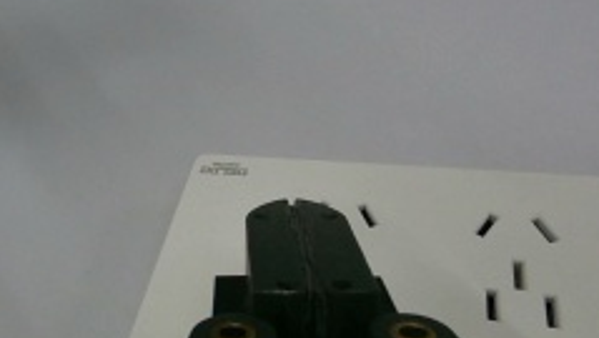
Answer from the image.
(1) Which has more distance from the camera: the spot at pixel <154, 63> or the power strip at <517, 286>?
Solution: I think the spot at pixel <154, 63>.
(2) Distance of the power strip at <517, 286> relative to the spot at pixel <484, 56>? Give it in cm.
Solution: Roughly 11.9 centimetres.
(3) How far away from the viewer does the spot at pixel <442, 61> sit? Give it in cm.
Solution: Roughly 22.8 centimetres from the viewpoint.
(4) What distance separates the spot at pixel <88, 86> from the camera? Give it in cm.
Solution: 23.9 centimetres or so.
